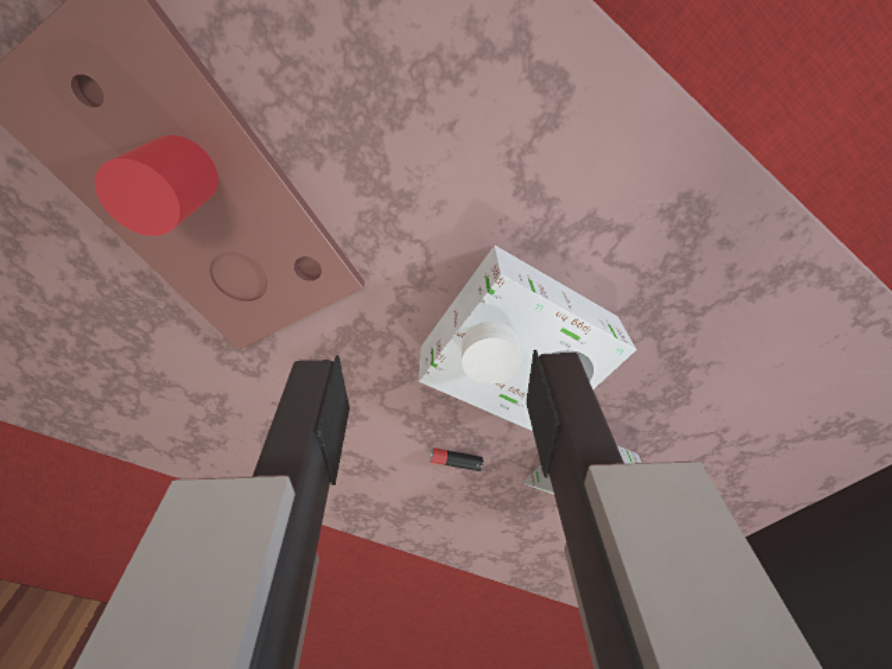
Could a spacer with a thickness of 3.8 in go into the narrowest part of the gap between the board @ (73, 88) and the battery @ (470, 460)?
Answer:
Yes
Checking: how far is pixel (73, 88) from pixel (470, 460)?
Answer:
About 15.1 in
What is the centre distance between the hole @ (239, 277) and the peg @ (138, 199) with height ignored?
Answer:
About 2.9 in
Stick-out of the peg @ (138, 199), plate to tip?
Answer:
About 1.9 in
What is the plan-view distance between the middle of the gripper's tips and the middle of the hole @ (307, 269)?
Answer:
About 4.3 in
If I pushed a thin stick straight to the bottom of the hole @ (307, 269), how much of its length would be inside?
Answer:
About 0.3 in
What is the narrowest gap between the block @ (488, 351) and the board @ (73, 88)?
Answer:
About 2.5 in
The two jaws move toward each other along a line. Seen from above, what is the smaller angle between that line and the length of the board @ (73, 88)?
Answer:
About 62 deg
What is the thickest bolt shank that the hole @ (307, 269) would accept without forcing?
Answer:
About 0.7 in
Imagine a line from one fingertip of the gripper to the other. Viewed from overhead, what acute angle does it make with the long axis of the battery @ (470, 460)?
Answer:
About 17 deg
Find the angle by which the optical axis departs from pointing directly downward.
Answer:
About 37 deg
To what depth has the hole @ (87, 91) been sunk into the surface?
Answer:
About 0.3 in
